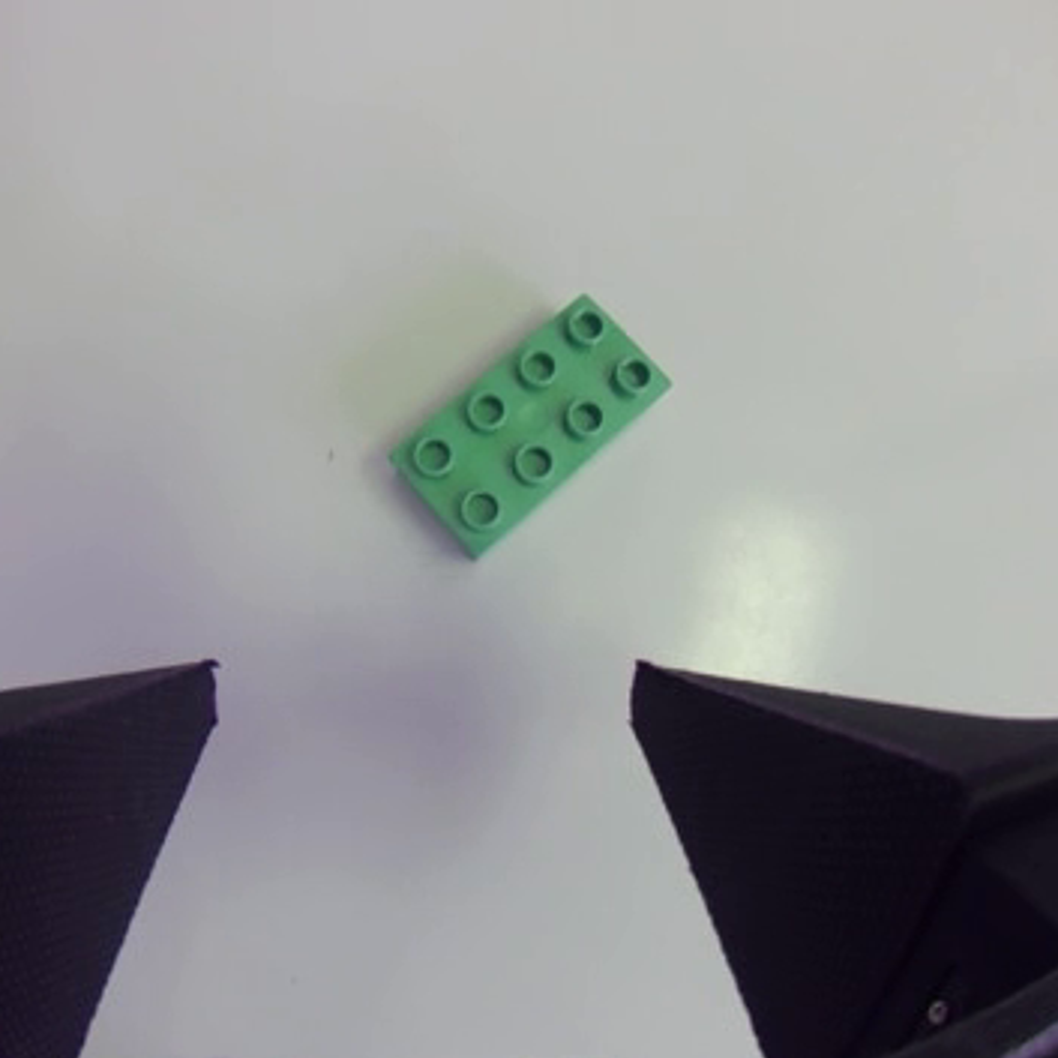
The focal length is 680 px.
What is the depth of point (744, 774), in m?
0.078
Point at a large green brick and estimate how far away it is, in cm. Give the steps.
Location: (531, 430)
Endpoints: (430, 508), (626, 335)
Size in pixels = √((626 - 430)² + (508 - 335)²) = 261 px
Real size ≈ 6.2 cm
Depth = focal length · real size / size in pixels = 680 · 6.2 / 261 = 16.2 cm
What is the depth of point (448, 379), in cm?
17.7
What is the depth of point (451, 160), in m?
0.186
